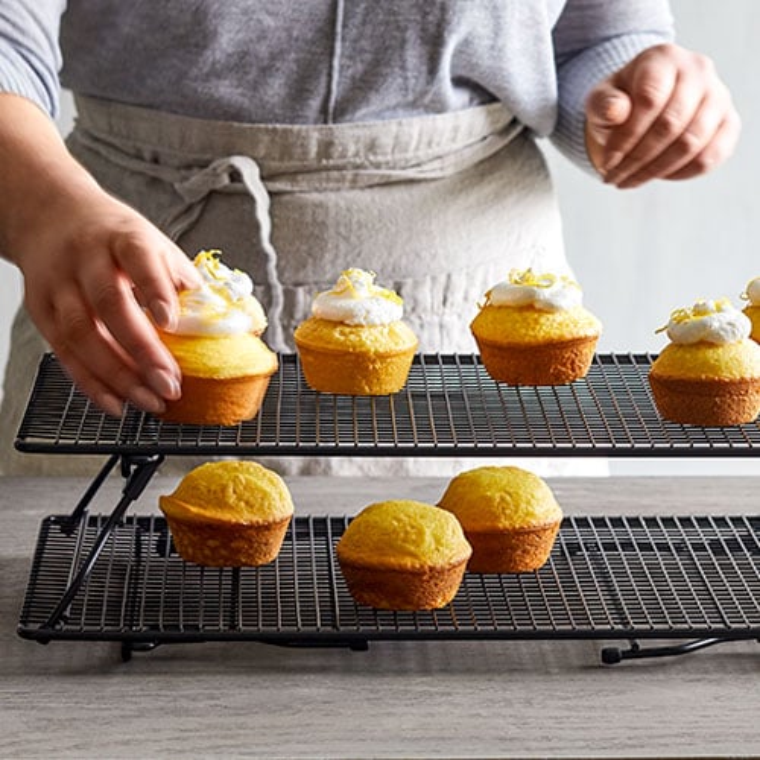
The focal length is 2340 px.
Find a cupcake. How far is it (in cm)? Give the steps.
Position in the image: (219, 348)
Edges: (218, 251), (218, 423)
Size in the image = 423 − 251 = 172 px
Real size ≈ 8.7 cm
Depth = focal length × real size ÷ size in the image = 2340 × 8.7 ÷ 172 = 118.4 cm
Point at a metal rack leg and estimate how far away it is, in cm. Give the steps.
Position in the image: (128, 496)
Edges: (43, 630), (149, 456)
Size in the image = √((149 − 43)² + (630 − 456)²) = 204 px
Real size ≈ 10.5 cm
Depth = focal length × real size ÷ size in the image = 2340 × 10.5 ÷ 204 = 120.4 cm
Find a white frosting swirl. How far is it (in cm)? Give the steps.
Position in the image: (219, 301)
Edges: (193, 263), (262, 332)
Size in the image = √((262 − 193)² + (332 − 263)²) = 98 px
Real size ≈ 5.0 cm
Depth = focal length × real size ÷ size in the image = 2340 × 5.0 ÷ 98 = 119.4 cm
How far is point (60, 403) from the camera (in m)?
1.19
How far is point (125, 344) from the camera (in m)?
1.09
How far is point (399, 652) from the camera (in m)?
1.18
